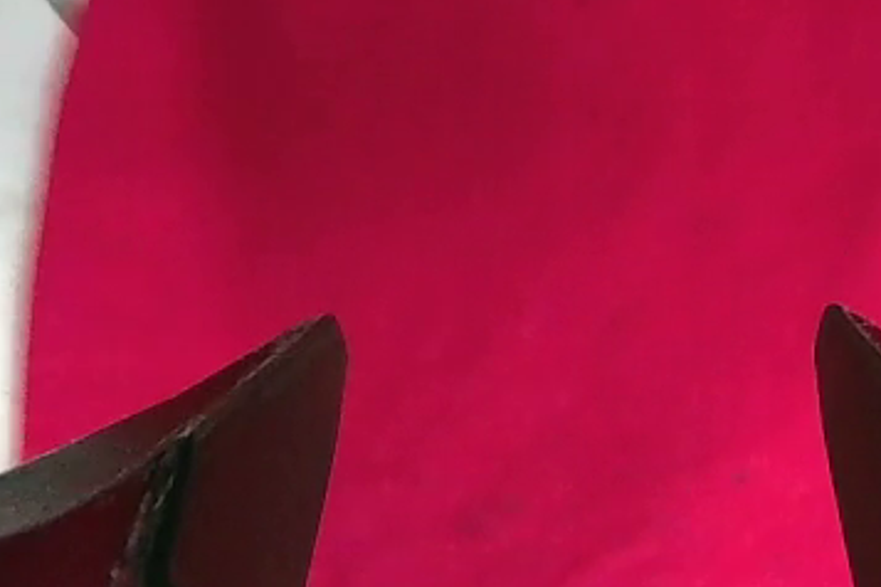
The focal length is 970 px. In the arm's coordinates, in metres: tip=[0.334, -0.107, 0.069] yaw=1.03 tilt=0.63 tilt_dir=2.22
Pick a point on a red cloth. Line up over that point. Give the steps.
Red cloth: at (598, 1)
Going straight down, the gripper lands at: (509, 236)
Gap right in the image ≈ 0.018 m
Gap up in the image ≈ 0.047 m
Image right, in the arm's axes = (cos(yaw), sin(yaw)) = (cos(1.03), sin(1.03)) = (0.515, 0.857)
Image up, in the arm's axes = (-sin(yaw), cos(yaw)) = (-0.857, 0.515)
Move = gap right * image right + gap up * image up = 0.018 * (0.515, 0.857) + 0.047 * (-0.857, 0.515) = (-0.031, 0.040) m
Goal = tip + move = (0.334, -0.107) + (-0.031, 0.040) = (0.303, -0.067) m
Distance to move = sqrt((-0.031)^2 + 0.040^2) = 0.051 m
Lined up already (within 0.02 m)? 0.051 >= 0.02, so no
